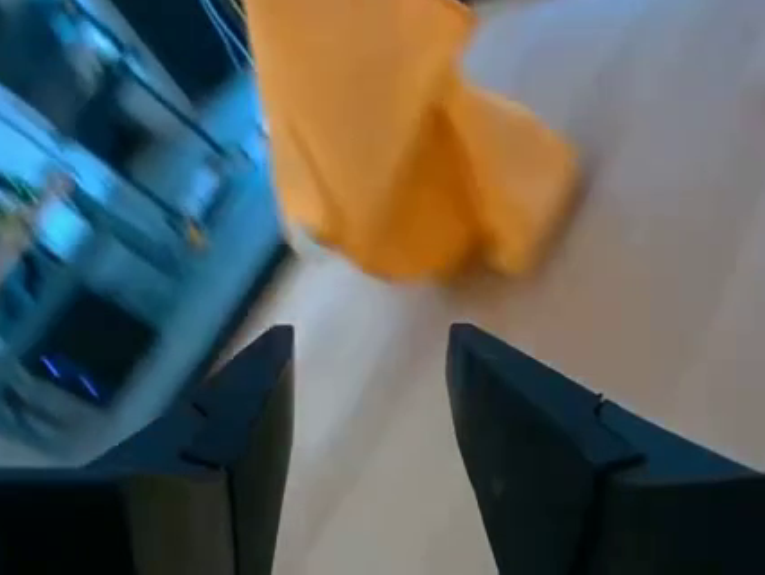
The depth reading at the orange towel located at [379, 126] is 31.7cm.
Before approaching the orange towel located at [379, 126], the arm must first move 2.7cm to the right and 1.4cm up.
